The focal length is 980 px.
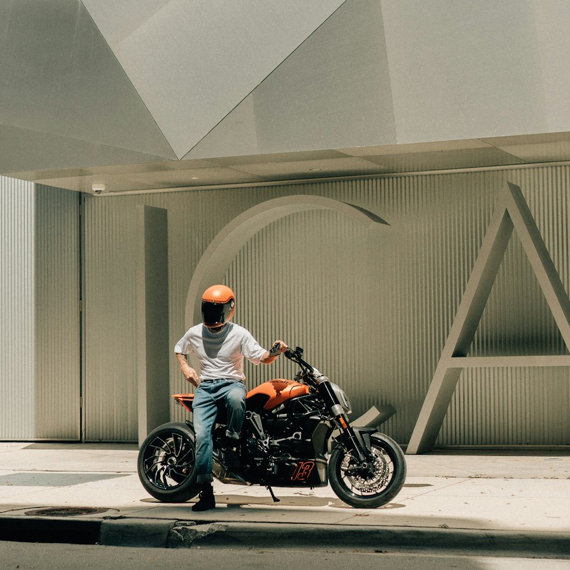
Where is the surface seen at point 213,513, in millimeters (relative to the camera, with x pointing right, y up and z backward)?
(-569, -1808, -7766)

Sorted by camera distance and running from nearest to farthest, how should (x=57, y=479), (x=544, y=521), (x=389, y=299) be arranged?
(x=544, y=521) → (x=57, y=479) → (x=389, y=299)

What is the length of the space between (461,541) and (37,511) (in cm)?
352

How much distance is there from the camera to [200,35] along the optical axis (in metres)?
11.2

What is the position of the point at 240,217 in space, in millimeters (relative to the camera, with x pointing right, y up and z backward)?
(-569, 858, -12555)

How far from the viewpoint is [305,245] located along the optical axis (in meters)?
13.4

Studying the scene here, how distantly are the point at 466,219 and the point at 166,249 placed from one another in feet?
13.7

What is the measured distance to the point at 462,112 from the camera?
10.2 m

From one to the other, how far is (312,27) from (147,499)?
5361 mm

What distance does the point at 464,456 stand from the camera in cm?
1177

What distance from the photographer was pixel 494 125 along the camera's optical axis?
33.1 ft

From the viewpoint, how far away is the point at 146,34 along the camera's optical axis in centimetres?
1140

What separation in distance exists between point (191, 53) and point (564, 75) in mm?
4155

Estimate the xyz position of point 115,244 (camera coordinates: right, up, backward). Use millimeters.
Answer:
(-2424, 575, -14043)

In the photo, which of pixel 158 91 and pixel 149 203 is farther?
pixel 149 203

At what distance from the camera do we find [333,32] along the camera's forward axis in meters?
10.7

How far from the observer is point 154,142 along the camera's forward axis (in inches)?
443

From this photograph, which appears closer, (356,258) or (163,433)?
(163,433)

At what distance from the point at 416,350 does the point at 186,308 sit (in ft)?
9.96

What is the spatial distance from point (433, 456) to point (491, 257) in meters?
2.48

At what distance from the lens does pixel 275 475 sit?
26.2ft

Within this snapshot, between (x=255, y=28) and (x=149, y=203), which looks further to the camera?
(x=149, y=203)

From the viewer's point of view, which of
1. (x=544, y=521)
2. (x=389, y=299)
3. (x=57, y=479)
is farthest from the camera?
(x=389, y=299)
